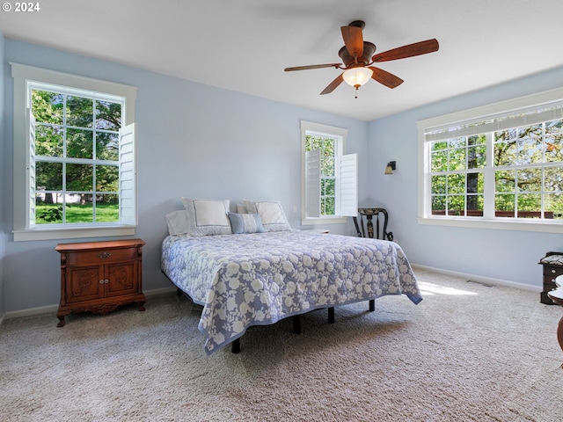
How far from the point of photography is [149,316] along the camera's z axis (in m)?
2.88

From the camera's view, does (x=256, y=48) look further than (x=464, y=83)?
No

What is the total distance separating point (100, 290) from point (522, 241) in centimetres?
493

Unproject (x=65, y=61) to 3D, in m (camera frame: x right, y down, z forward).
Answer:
(-2.26, -1.57, 3.08)

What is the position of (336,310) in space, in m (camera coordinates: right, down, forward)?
(0.56, 1.02, 3.02)

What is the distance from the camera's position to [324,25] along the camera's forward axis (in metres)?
2.60

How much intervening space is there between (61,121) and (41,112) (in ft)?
0.62

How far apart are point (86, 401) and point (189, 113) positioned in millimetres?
3196

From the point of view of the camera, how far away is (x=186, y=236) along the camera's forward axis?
3416 mm

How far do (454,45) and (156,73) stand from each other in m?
3.31

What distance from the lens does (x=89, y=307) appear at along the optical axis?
275cm

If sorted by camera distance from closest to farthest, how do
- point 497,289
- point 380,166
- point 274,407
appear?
point 274,407 < point 497,289 < point 380,166

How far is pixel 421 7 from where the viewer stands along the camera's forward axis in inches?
93.1

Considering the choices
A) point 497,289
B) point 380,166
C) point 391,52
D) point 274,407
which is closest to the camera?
point 274,407

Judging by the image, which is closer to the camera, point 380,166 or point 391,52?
point 391,52

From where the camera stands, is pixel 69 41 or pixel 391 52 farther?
pixel 69 41

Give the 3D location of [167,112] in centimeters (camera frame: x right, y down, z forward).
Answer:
(-142, -122, 366)

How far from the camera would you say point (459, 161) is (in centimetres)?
450

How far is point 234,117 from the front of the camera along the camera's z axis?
13.7 feet

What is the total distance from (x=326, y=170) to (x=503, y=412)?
4.26 meters

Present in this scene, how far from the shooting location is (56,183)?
317cm

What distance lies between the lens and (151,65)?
11.1 ft

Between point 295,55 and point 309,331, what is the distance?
9.07ft
